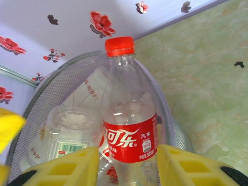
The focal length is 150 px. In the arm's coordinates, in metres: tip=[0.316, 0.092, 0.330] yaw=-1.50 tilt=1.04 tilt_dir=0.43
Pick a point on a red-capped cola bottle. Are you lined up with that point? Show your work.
Red-capped cola bottle: pixel (129, 128)
Spot straight below the gripper: (202, 167)
Gap right in the image ≈ -0.023 m
Gap up in the image ≈ 0.029 m
Image right, in the arm's axes = (cos(yaw), sin(yaw)) = (cos(-1.50), sin(-1.50)) = (0.071, -0.997)
Image up, in the arm's axes = (-sin(yaw), cos(yaw)) = (0.997, 0.071)
Move = gap right × image right + gap up × image up = -0.023 × (0.071, -0.997) + 0.029 × (0.997, 0.071) = (0.027, 0.025) m
New position = tip + move = (0.316, 0.092) + (0.027, 0.025) = (0.343, 0.117) m
Length of the move = √(0.027² + 0.025²) = 0.037 m
Lined up (within 0.02 m)? 0.037 ≥ 0.02, so no
